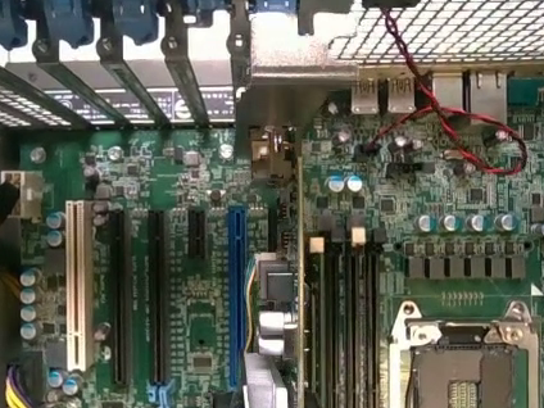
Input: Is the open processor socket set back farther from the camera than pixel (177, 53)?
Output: Yes.
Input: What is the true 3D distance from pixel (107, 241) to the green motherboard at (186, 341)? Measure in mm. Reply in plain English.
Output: Somewhere around 67 millimetres.
